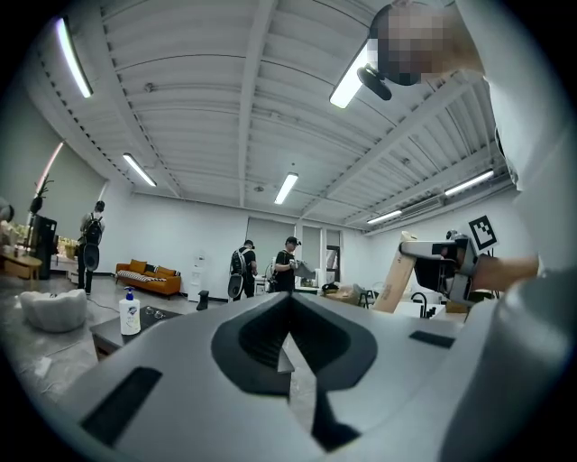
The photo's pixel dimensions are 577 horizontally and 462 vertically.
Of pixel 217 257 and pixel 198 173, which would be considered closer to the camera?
pixel 198 173

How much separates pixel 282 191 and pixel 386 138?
78.35 inches

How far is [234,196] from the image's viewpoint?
3.570 m

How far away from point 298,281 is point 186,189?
13.853 feet

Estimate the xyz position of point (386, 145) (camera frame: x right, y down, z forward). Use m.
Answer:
(1.406, -1.208, 1.517)

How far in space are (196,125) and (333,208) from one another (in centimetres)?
380.4

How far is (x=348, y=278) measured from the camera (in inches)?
175.80

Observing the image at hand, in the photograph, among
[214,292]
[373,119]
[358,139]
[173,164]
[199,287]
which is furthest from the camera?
[214,292]

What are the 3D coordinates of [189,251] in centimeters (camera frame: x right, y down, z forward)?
(-273.4, 59.9, 327.6)

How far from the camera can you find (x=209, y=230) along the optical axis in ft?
11.750

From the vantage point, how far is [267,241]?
4106mm

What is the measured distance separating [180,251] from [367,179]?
4.967m

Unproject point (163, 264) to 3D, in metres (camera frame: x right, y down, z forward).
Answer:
(-3.460, 0.976, 2.933)

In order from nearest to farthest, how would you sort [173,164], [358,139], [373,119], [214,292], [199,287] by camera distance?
[373,119] → [358,139] → [173,164] → [199,287] → [214,292]

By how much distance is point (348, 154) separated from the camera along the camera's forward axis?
1977 millimetres

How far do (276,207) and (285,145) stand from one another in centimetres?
229.0

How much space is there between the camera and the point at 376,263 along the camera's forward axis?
466.9 cm

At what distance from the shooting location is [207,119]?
4.598 ft

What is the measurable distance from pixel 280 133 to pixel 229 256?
3.258m

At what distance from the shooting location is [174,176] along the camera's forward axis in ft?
8.493

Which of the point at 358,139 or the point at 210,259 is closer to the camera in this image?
the point at 358,139

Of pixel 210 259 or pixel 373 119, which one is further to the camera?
pixel 210 259

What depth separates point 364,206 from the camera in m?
3.659
